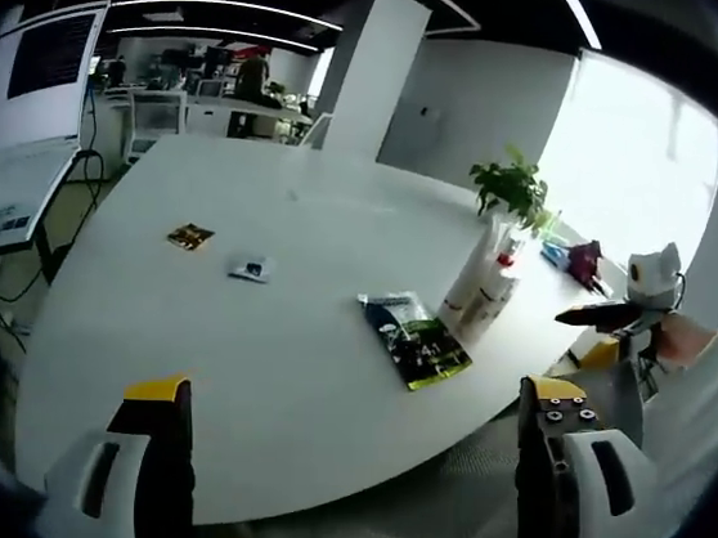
Question: Camera distance of point (489, 64)? In feet, please. Leave out the unit.
Answer: 7.4

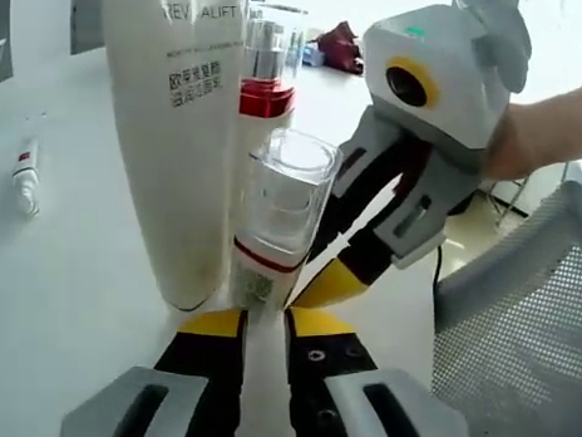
Question: Camera distance of the small pump bottle at (277, 220)? In feet, please. Leave out the unit.
Answer: 0.3

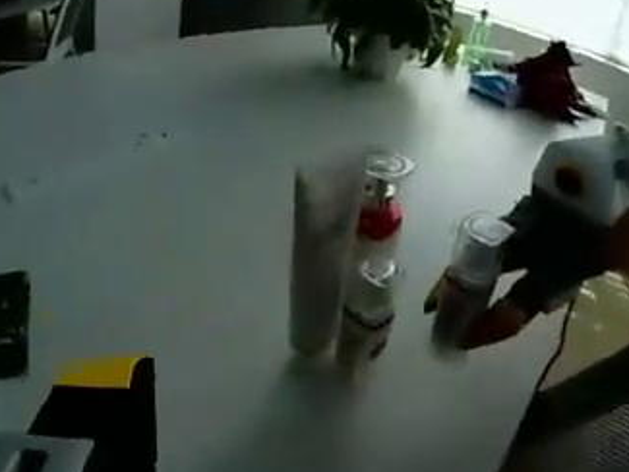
Question: Camera distance of the potted plant at (391, 18)? In feet, please. Leave out the unit.
Answer: 2.8

